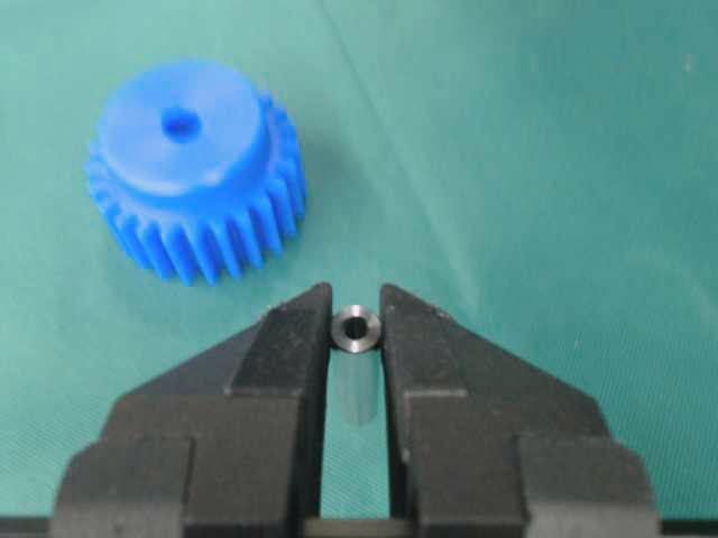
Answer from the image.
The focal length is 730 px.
Are the camera and point (631,303) separated by more than 11 centimeters? Answer in JSON.

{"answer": true}

How far is point (479,327) to point (344,179)? Report lengths in cm. Answer in JSON.

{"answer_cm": 8.4}

What distance is point (344,179) from the camera at? Report lengths in cm. Answer in JSON.

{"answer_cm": 29.6}

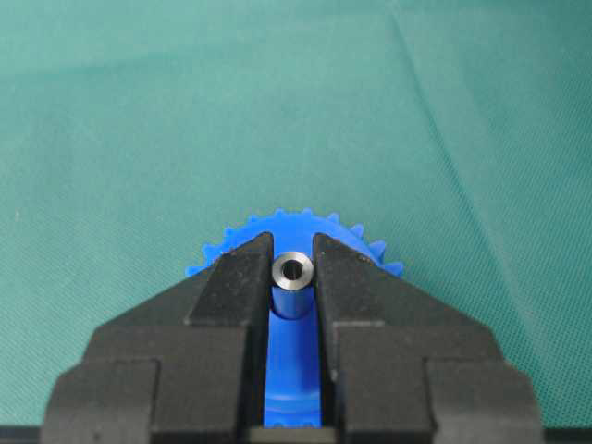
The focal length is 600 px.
Are the camera and point (143,290) separated by more than 10 centimeters? Answer in JSON.

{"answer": true}

How far is point (143,290) to point (120,31)? Report lengths in cm. Answer in JSON.

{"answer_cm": 14.2}

What distance is point (493,102) from the camera at? Report lengths in cm. Answer in JSON.

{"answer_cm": 26.4}

